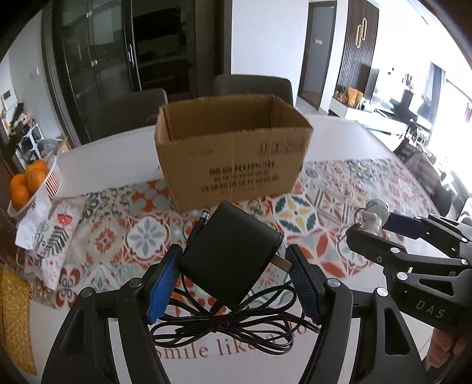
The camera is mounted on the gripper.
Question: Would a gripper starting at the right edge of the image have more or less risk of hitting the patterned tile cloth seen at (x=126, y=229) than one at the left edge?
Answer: Less.

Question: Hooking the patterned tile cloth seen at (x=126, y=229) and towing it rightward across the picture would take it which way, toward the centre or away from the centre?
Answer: Toward the centre.

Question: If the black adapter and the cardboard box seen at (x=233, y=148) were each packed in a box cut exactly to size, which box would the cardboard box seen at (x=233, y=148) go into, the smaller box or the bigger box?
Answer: The bigger box.

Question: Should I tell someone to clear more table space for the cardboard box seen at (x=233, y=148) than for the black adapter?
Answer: Yes.

